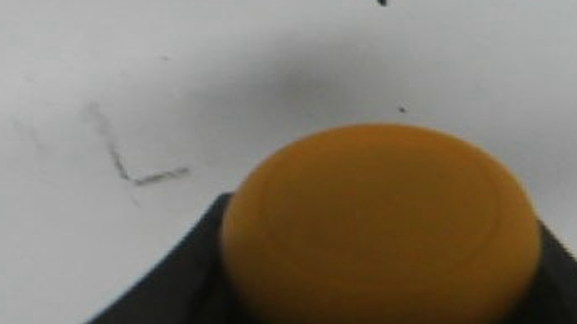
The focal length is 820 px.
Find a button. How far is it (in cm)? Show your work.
Position in the image: (379, 240)
Edge pixels: (222, 242), (539, 242)
Apparent span = 539 - 222 = 317 px
True span ≈ 3.8 cm
Depth = focal length × true span / apparent span = 820 × 3.8 / 317 = 9.8 cm
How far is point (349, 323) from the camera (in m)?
0.09
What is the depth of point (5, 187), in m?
0.25
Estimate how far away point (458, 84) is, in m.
0.25
